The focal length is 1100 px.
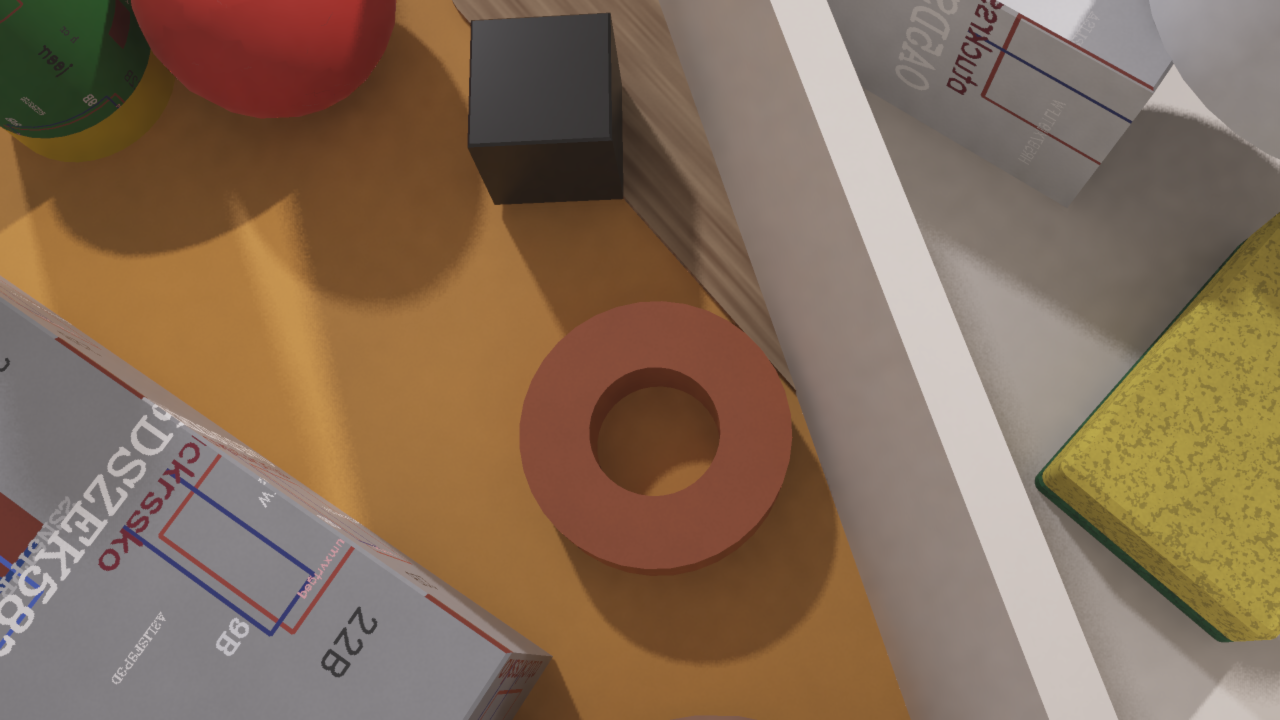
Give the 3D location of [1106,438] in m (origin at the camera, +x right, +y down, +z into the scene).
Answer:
(0.106, 0.018, 0.250)

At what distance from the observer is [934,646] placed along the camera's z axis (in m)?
0.209

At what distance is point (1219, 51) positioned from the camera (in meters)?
0.221

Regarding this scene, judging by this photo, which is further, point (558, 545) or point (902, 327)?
point (558, 545)

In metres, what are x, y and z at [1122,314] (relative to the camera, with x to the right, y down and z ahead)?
(0.125, -0.012, 0.283)

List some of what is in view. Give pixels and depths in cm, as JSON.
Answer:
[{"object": "cube", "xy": [546, 108], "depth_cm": 27.1}]

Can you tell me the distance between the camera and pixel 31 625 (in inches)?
8.80

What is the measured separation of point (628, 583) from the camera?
27.5 cm

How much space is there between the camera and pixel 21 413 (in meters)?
0.236

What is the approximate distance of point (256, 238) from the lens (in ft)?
1.012

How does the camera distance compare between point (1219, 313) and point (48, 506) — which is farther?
point (1219, 313)

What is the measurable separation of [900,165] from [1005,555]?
16.6 centimetres

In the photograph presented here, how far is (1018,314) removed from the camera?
285mm

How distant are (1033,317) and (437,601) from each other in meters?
0.168

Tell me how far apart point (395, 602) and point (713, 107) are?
0.143 metres

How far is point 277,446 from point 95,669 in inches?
3.24

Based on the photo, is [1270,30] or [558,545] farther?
[558,545]

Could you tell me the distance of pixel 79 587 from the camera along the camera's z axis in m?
0.225
